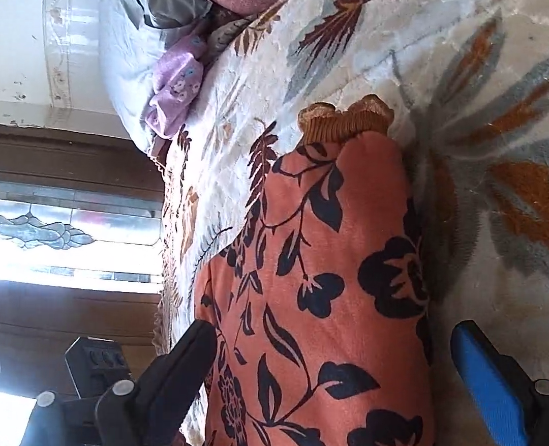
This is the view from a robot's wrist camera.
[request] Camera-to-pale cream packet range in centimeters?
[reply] Not in frame.
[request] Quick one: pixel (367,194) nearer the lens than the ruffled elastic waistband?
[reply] Yes.
